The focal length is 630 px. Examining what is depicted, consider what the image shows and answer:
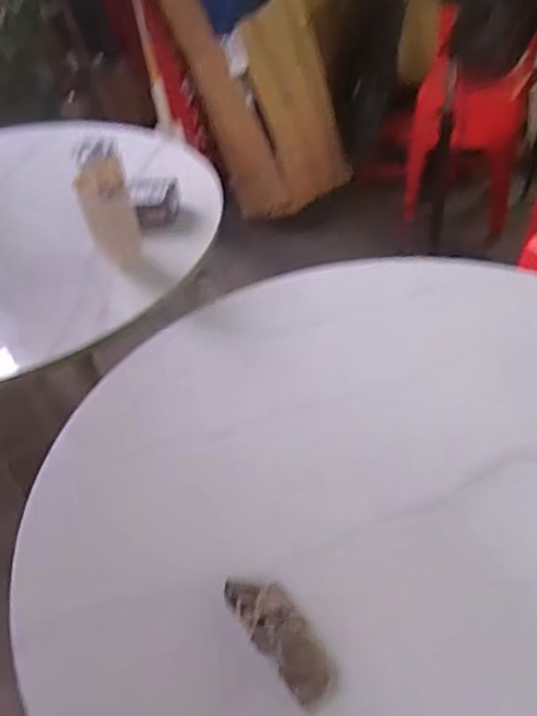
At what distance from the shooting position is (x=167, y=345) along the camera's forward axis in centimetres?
109.9

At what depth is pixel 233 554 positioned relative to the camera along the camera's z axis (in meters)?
0.86

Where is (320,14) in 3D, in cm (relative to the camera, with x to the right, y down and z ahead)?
(20.4, -129.1, 266.0)

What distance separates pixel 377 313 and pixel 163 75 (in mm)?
1858

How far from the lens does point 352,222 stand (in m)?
2.77

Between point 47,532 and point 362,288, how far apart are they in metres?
0.64

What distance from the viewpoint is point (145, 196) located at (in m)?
1.50

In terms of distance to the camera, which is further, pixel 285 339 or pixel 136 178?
pixel 136 178

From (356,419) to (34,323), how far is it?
4.812 feet

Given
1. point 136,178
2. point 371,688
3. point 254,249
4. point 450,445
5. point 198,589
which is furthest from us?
point 254,249

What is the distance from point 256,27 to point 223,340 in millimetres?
1795

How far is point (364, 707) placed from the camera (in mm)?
678

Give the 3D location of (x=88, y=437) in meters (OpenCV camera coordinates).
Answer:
(-0.278, 0.128, 0.970)

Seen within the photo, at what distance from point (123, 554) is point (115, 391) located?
282mm

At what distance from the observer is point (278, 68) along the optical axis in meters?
2.55

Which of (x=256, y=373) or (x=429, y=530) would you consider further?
(x=256, y=373)

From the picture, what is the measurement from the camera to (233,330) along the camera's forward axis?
3.659ft

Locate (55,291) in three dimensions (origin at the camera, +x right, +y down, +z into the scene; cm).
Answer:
(-68.8, -20.0, 211.8)

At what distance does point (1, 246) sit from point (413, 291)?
146.5cm

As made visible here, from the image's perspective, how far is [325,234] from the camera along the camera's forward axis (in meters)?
2.77

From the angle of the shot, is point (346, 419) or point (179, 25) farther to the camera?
point (179, 25)

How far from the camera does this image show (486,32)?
6.132 feet

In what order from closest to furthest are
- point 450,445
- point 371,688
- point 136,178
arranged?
point 371,688 < point 450,445 < point 136,178
